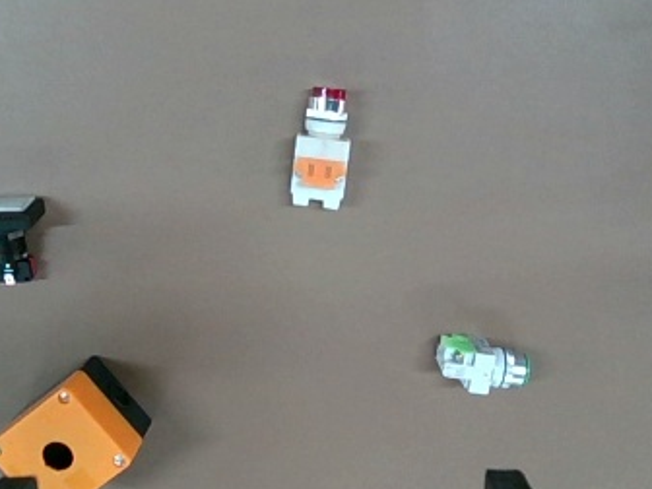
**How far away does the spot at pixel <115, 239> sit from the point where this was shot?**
About 553mm from the camera.

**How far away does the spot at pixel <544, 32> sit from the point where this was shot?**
About 514mm from the camera.

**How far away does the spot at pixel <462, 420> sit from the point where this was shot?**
About 581mm from the camera.

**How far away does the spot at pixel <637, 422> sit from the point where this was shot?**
About 580mm from the camera.

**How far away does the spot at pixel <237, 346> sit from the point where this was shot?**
About 571mm from the camera.

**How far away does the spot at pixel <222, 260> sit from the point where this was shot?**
About 556mm from the camera.

